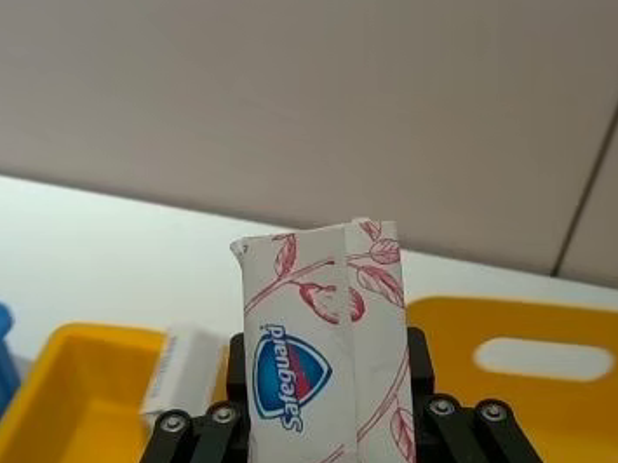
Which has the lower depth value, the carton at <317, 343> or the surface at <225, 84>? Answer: carton at <317, 343>
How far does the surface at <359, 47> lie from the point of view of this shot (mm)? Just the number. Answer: 501
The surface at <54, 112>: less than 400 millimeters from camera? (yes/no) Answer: No.
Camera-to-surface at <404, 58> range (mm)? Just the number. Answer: 500
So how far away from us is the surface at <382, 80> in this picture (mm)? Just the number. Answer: 514
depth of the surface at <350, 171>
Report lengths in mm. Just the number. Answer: 571
